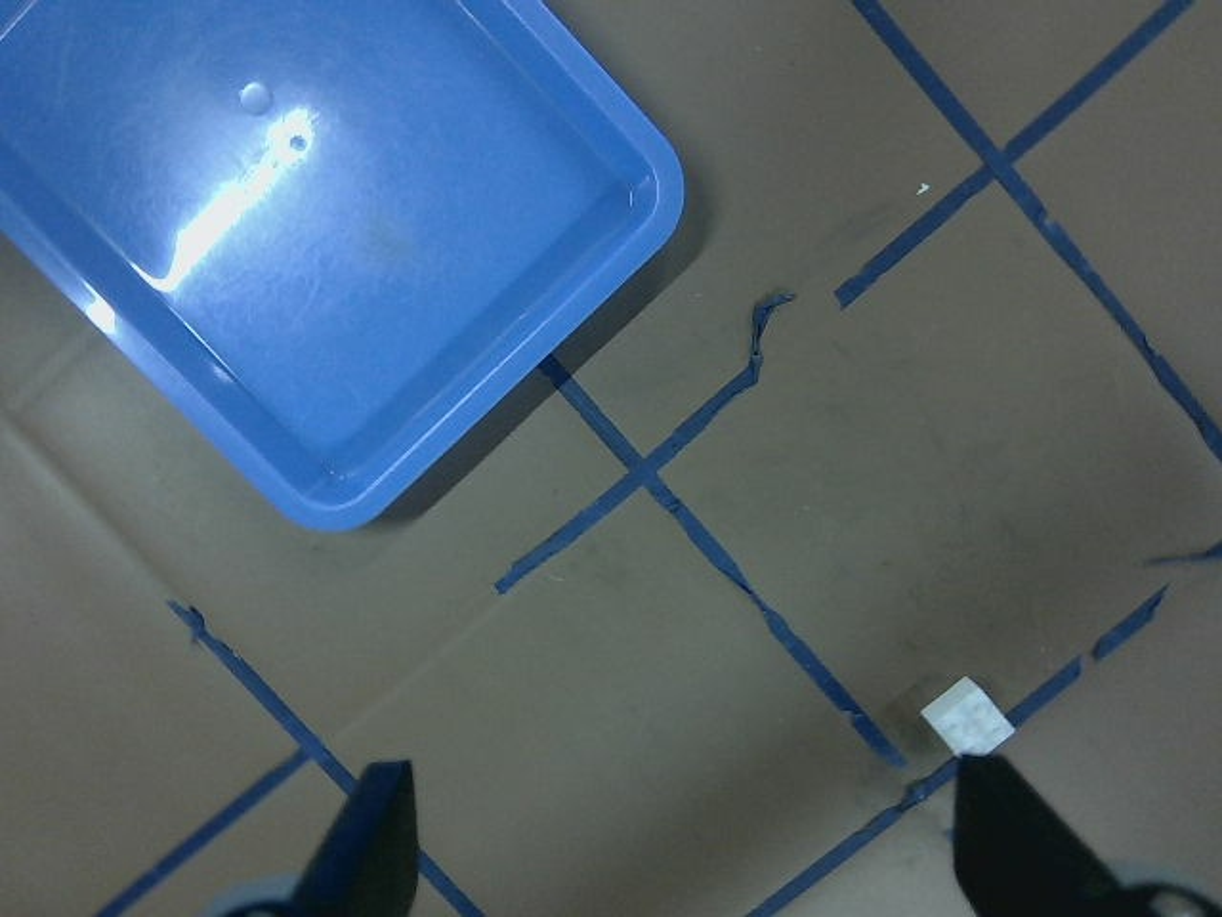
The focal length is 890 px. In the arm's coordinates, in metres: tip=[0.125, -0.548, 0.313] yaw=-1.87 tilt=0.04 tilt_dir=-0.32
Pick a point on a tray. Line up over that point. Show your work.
Tray: at (333, 214)
Where the gripper would land: (639, 526)
Error right in the picture ≈ -0.154 m
Error up in the picture ≈ 0.166 m
Picture right, in the arm's axes = (cos(yaw), sin(yaw)) = (cos(-1.87), sin(-1.87)) = (-0.295, -0.956)
Picture up, in the arm's axes = (-sin(yaw), cos(yaw)) = (0.956, -0.295)
Move = error right * picture right + error up * picture up = -0.154 * (-0.295, -0.956) + 0.166 * (0.956, -0.295) = (0.204, 0.098) m
Goal = tip + move = (0.125, -0.548) + (0.204, 0.098) = (0.329, -0.450) m
Length of the move = sqrt(0.204^2 + 0.098^2) = 0.226 m
Lined up before the move (within 0.02 m)? 0.226 >= 0.02, so no
